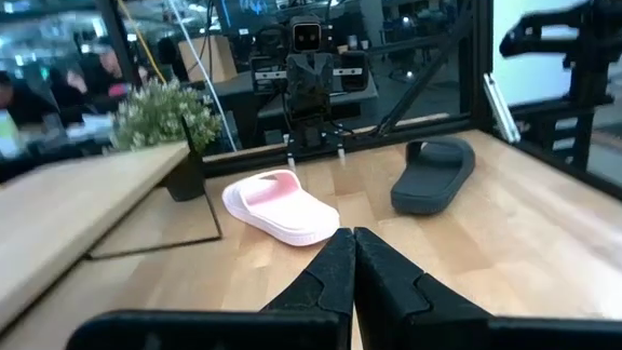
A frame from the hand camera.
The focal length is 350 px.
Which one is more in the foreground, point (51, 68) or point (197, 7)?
point (197, 7)

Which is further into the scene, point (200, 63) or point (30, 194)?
point (200, 63)

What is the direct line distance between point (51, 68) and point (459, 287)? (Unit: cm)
348.4

